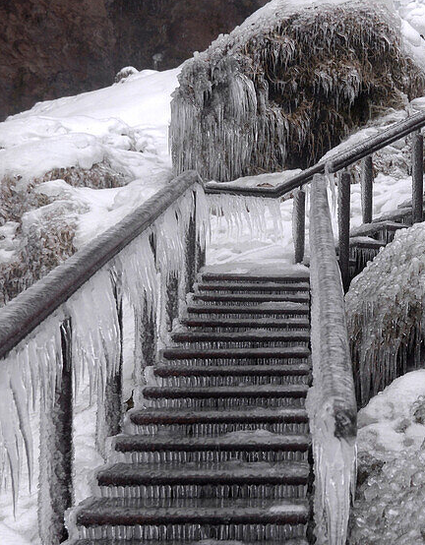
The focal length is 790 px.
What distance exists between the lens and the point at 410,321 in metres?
3.67

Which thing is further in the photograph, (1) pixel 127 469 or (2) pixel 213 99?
(2) pixel 213 99

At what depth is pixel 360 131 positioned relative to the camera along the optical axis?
10740 mm

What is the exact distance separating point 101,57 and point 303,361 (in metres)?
18.5

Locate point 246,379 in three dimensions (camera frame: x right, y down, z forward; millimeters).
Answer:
(172, 541, 3960)

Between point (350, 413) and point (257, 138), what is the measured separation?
9.05m

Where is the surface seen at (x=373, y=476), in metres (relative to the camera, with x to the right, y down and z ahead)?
(0.61, 0.78, 2.94)

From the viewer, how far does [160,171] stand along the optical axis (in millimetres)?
10714

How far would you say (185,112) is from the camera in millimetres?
10994

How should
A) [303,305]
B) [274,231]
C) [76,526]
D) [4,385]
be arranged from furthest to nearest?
[274,231], [303,305], [76,526], [4,385]

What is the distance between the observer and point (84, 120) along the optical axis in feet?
38.9

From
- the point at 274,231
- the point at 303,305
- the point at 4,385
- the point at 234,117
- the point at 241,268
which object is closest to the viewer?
the point at 4,385

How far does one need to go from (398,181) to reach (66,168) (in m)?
4.06

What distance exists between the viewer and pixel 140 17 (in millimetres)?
21674

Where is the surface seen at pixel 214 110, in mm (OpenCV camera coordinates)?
(42, -2178, 10847)

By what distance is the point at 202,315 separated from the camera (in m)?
4.75

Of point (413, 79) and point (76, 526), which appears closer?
point (76, 526)

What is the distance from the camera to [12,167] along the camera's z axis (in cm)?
971

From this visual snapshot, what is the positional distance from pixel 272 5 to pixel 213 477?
10.2m

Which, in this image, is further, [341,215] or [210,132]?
[210,132]

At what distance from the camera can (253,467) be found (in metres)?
3.15

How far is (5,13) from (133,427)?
1897 cm

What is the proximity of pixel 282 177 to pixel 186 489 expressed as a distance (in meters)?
7.39
